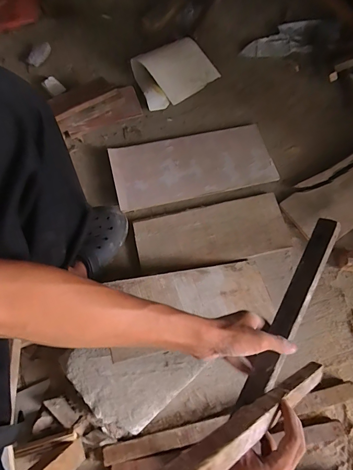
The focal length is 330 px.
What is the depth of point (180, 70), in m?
0.896
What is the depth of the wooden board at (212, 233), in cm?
76.5
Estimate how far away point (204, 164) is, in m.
0.809
